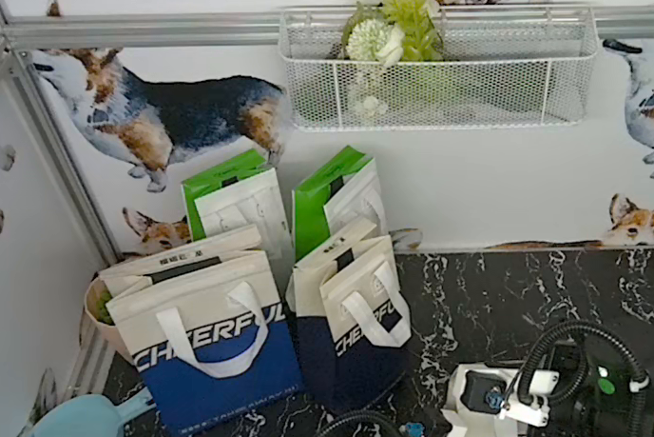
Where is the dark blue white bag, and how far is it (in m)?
(353, 334), 0.901 m
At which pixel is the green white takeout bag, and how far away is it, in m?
(240, 196), 0.966 m
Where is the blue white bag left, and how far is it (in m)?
(204, 326), 0.904 m
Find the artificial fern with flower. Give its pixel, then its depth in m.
(375, 45), 0.844 m
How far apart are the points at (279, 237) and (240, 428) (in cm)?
28.2
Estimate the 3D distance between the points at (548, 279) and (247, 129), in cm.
54.6
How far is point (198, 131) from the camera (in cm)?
108.8
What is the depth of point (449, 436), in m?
0.72
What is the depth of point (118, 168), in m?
1.13
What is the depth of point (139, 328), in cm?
84.6
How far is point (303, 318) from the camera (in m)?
0.92
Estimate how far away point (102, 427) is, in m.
1.02
